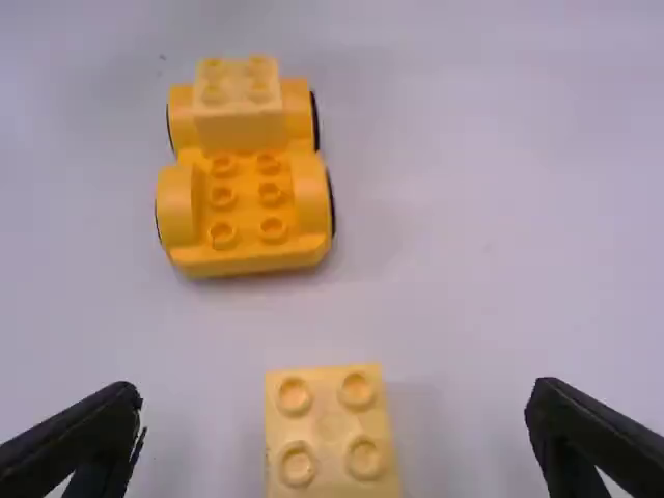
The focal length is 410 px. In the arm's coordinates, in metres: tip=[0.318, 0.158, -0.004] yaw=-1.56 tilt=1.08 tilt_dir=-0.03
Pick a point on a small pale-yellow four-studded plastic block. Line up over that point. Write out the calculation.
Small pale-yellow four-studded plastic block: pixel (330, 424)
Spot straight below the gripper: (333, 418)
Gap right in the picture ≈ -0.001 m
Gap up in the picture ≈ -0.002 m
Picture right, in the arm's axes = (cos(yaw), sin(yaw)) = (cos(-1.56), sin(-1.56)) = (0.011, -1.000)
Picture up, in the arm's axes = (-sin(yaw), cos(yaw)) = (1.000, 0.011)
Move = gap right × picture right + gap up × picture up = -0.001 × (0.011, -1.000) + (-0.002) × (1.000, 0.011) = (-0.002, 0.001) m
Target = tip + move = (0.318, 0.158) + (-0.002, 0.001) = (0.316, 0.159) m
Length of the move = √((-0.002)² + 0.001²) = 0.002 m
Lined up to begin with (within 0.02 m)? 0.002 < 0.02, so yes
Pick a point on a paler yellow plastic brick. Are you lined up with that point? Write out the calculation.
Paler yellow plastic brick: pixel (239, 125)
Spot straight below the gripper: (333, 418)
Gap right in the picture ≈ -0.036 m
Gap up in the picture ≈ 0.102 m
Picture right, in the arm's axes = (cos(yaw), sin(yaw)) = (cos(-1.56), sin(-1.56)) = (0.011, -1.000)
Picture up, in the arm's axes = (-sin(yaw), cos(yaw)) = (1.000, 0.011)
Move = gap right × picture right + gap up × picture up = -0.036 × (0.011, -1.000) + 0.102 × (1.000, 0.011) = (0.102, 0.037) m
Target = tip + move = (0.318, 0.158) + (0.102, 0.037) = (0.420, 0.195) m
Length of the move = √(0.102² + 0.037²) = 0.109 m
Lined up (within 0.02 m)? 0.109 ≥ 0.02, so no
